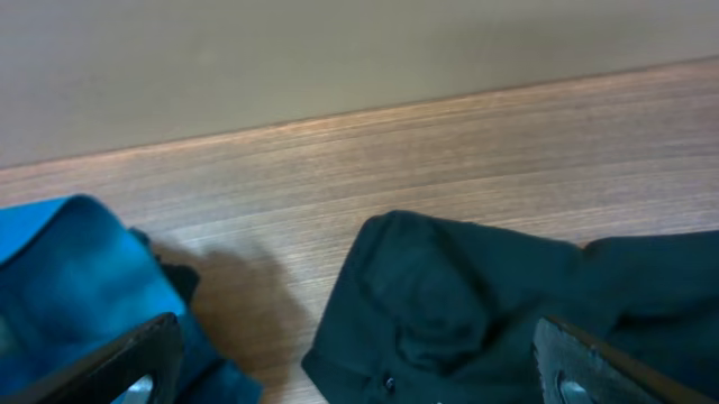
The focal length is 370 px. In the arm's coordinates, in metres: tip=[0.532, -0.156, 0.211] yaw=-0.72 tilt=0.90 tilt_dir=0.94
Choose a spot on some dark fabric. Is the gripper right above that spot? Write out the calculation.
Dark fabric: at (447, 287)
Where the gripper would land: (385, 357)
Offset right in the picture ≈ 0.048 m
Offset up in the picture ≈ 0.049 m
Picture right, in the arm's axes = (cos(yaw), sin(yaw)) = (cos(-0.72), sin(-0.72)) = (0.752, -0.659)
Picture up, in the arm's axes = (-sin(yaw), cos(yaw)) = (0.659, 0.752)
Move = offset right × picture right + offset up × picture up = 0.048 × (0.752, -0.659) + 0.049 × (0.659, 0.752) = (0.068, 0.005) m
Goal = tip + move = (0.532, -0.156) + (0.068, 0.005) = (0.600, -0.151) m
Length of the move = √(0.068² + 0.005²) = 0.068 m
Lined up (within 0.02 m)? 0.068 ≥ 0.02, so no
